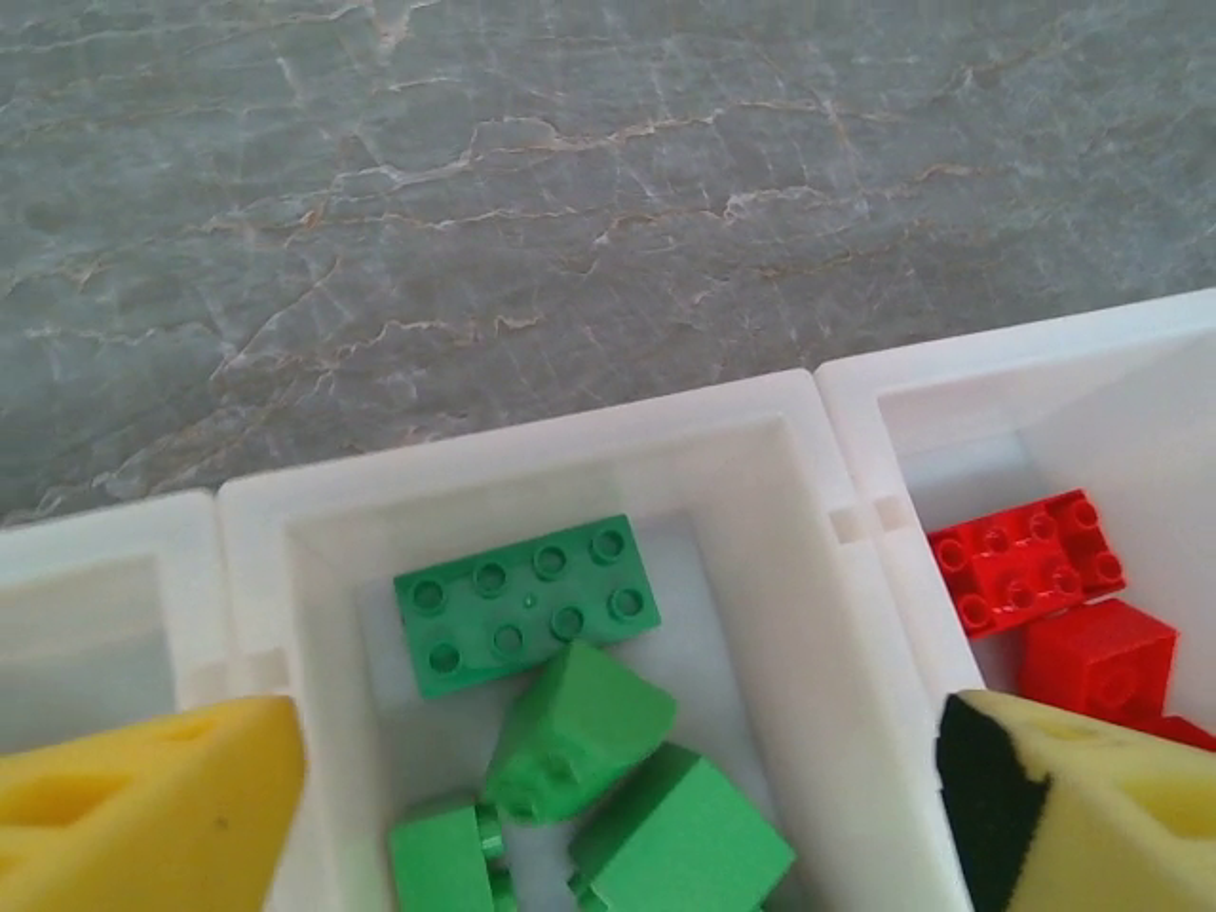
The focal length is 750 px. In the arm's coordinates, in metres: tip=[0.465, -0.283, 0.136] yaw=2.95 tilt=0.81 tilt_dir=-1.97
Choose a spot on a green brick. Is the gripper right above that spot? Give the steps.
Green brick: pixel (487, 616)
Spot straight below the gripper: (541, 727)
Gap right in the image ≈ -0.012 m
Gap up in the image ≈ 0.026 m
Image right, in the arm's axes = (cos(yaw), sin(yaw)) = (cos(2.95), sin(2.95)) = (-0.982, 0.190)
Image up, in the arm's axes = (-sin(yaw), cos(yaw)) = (-0.190, -0.982)
Move = gap right * image right + gap up * image up = -0.012 * (-0.982, 0.190) + 0.026 * (-0.190, -0.982) = (0.007, -0.028) m
New position = tip + move = (0.465, -0.283) + (0.007, -0.028) = (0.472, -0.311) m
Distance to move = sqrt(0.007^2 + (-0.028)^2) = 0.029 m
Lined up (within 0.02 m)? 0.029 >= 0.02, so no
